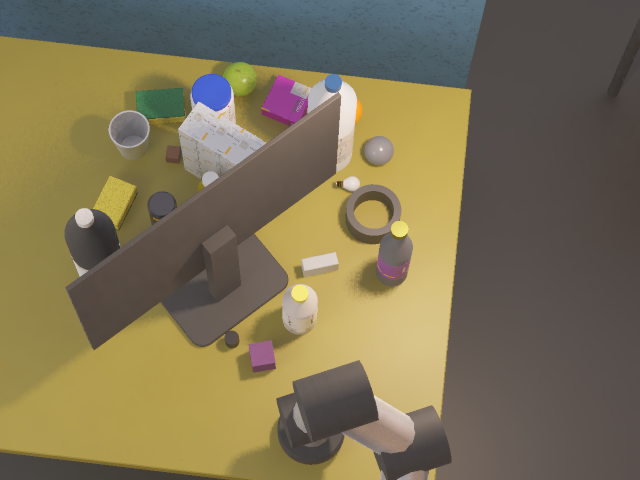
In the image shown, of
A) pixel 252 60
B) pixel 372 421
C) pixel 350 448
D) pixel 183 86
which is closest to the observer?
pixel 372 421

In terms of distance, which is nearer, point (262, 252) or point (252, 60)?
point (262, 252)

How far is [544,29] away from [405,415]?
1815mm

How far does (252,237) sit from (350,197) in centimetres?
20.0

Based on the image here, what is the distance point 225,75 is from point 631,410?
1273 millimetres

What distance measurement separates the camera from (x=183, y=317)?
2869 mm

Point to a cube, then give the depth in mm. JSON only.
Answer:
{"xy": [173, 154], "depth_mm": 2963}

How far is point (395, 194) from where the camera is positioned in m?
2.918

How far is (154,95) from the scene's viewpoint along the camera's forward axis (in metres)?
3.000

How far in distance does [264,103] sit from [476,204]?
0.887 metres

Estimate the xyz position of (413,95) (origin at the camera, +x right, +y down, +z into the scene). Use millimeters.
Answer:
(184, -284, 3042)

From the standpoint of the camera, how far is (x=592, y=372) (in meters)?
3.584

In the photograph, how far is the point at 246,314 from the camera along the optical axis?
2873 mm

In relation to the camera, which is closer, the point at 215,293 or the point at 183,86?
the point at 215,293

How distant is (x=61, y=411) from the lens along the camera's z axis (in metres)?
2.815

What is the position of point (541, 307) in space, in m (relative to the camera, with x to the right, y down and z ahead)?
(0.520, 0.158, 3.636)

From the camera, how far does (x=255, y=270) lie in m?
2.902

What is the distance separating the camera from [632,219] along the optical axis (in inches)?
146.27

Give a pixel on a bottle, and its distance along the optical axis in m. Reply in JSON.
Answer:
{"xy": [299, 309], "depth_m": 2.760}
